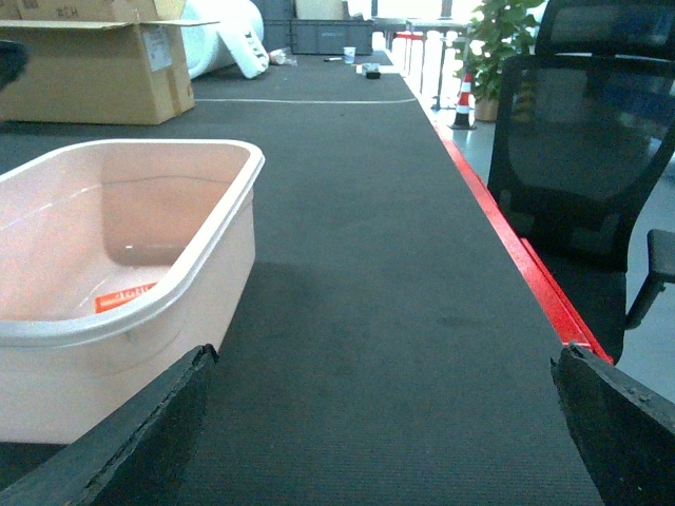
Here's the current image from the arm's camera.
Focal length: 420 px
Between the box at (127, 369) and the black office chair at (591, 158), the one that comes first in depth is the box.
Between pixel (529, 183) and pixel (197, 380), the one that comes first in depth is pixel (197, 380).
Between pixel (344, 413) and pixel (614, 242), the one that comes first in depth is pixel (344, 413).
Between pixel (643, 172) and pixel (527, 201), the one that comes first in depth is pixel (643, 172).
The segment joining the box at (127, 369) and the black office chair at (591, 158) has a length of 51.3 inches.
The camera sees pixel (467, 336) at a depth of 17.0 inches.
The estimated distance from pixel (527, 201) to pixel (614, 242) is 10.7 inches.
